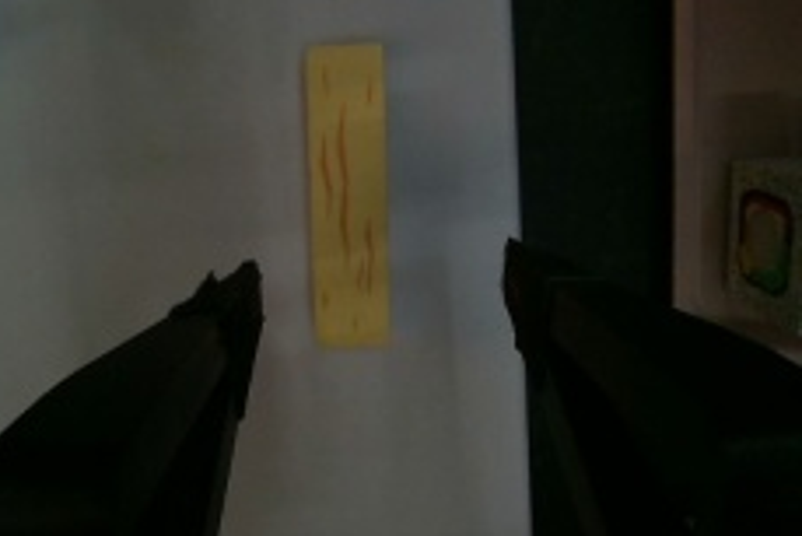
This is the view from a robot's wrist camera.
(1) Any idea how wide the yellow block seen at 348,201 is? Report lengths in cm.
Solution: 2.8 cm
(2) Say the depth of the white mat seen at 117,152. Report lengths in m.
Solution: I'd estimate 0.201 m.
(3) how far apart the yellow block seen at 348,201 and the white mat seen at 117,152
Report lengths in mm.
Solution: 86 mm or so.
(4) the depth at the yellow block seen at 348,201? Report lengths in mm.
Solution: It's roughly 200 mm from the lens.
